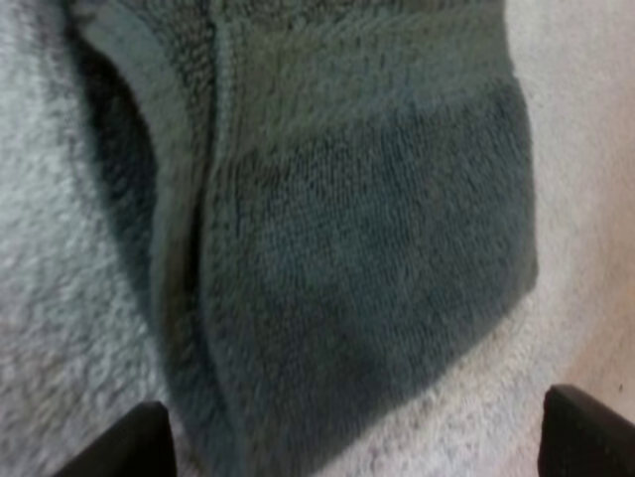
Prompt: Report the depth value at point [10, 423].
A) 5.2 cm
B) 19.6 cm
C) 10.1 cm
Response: C)

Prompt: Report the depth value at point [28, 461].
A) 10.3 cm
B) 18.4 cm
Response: A)

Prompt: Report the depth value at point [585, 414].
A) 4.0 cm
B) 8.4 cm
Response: B)

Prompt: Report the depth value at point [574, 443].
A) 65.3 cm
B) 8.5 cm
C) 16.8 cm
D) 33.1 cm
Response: B)

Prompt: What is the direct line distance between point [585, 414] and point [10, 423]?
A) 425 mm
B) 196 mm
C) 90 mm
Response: C)

